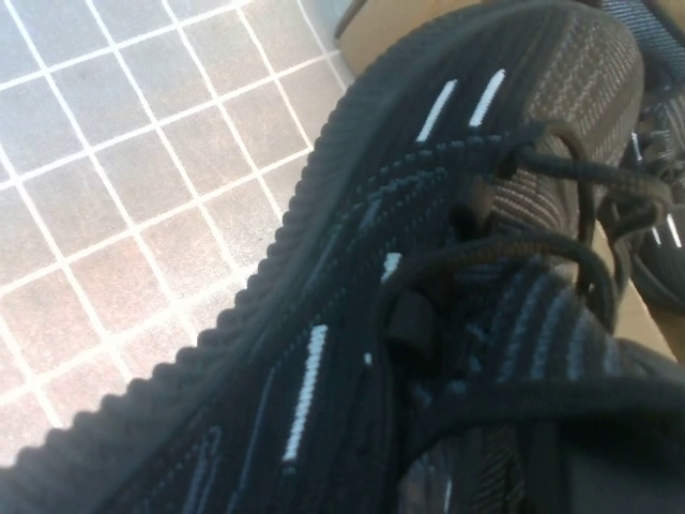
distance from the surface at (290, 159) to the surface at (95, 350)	6.1 in
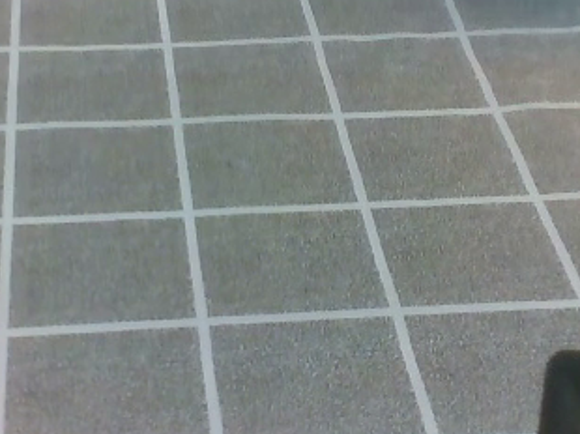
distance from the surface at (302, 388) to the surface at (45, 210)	3.5 in
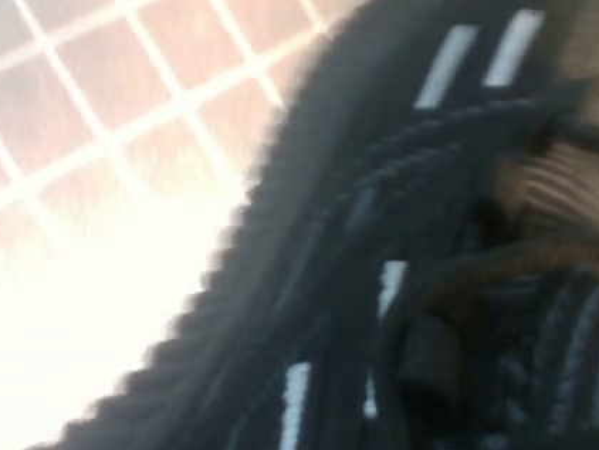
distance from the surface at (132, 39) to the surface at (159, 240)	3.6 in
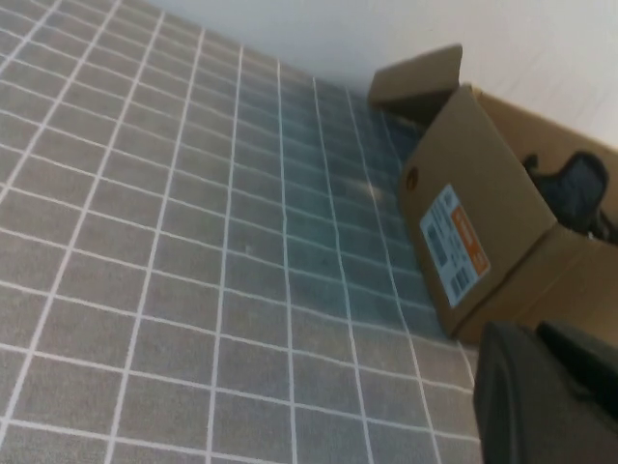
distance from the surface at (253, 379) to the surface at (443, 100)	14.5 in
